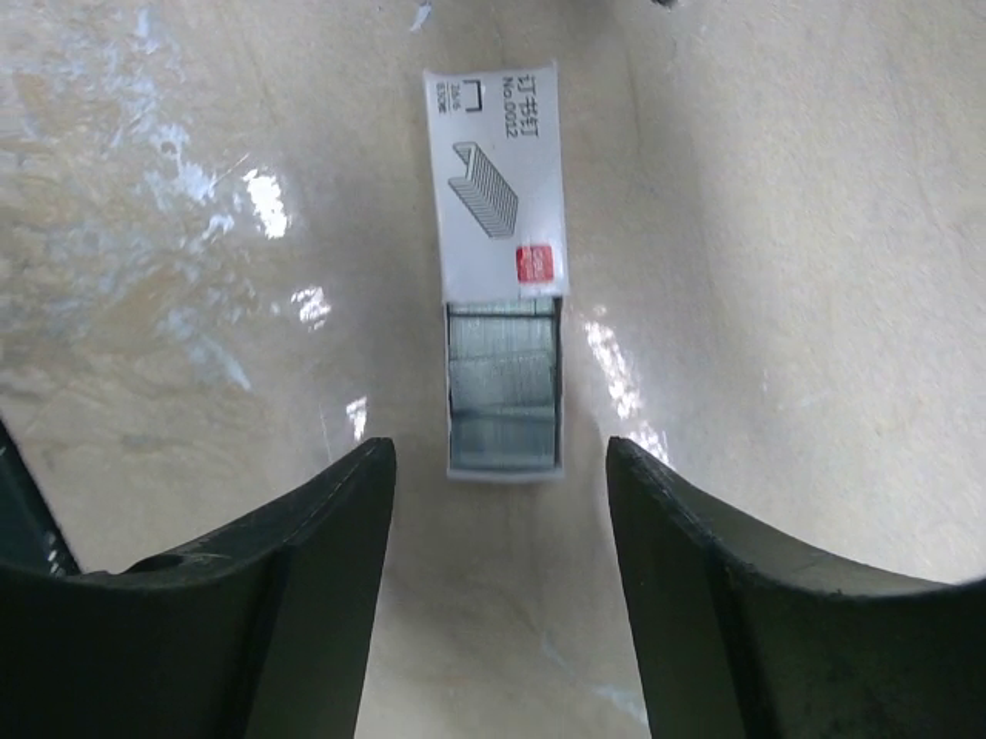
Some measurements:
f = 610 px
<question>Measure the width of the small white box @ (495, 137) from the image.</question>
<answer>I'd say 1.3 in.</answer>
